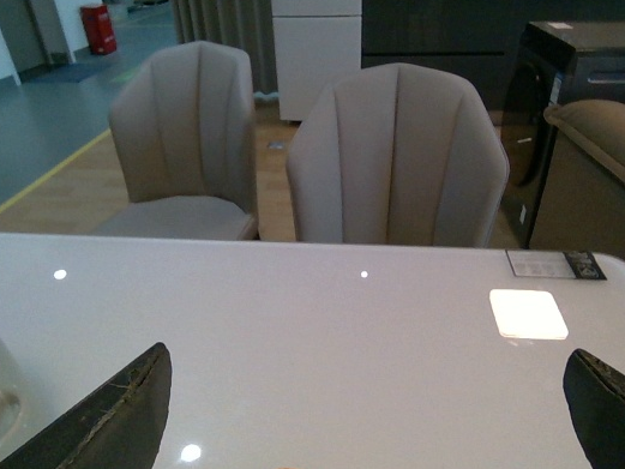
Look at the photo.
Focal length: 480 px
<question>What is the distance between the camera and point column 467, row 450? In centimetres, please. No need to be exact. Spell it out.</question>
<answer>forty-seven centimetres</answer>
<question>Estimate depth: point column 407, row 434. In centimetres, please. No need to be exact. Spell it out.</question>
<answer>forty-nine centimetres</answer>
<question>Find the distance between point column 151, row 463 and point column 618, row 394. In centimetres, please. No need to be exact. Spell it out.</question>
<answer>nine centimetres</answer>
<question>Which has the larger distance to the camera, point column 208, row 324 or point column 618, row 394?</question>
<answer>point column 208, row 324</answer>
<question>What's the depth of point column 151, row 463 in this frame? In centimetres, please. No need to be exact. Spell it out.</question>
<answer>nine centimetres</answer>
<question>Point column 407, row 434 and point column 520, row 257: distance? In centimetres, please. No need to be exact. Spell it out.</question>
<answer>forty-three centimetres</answer>
